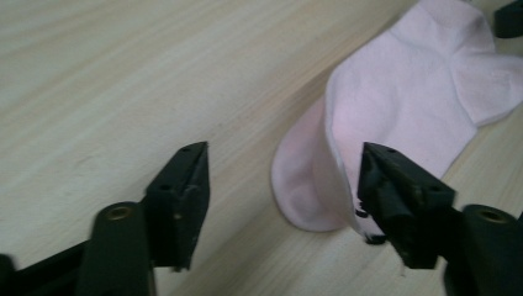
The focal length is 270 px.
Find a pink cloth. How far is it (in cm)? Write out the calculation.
Location: (426, 84)
Opposite edges: (338, 67), (440, 175)
Apparent size = √((440 - 338)² + (175 - 67)²) = 149 px
True size ≈ 8.7 cm
Depth = focal length × true size / apparent size = 270 × 8.7 / 149 = 15.8 cm
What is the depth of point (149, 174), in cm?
12.7
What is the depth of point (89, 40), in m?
0.148
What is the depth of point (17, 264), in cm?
10.6
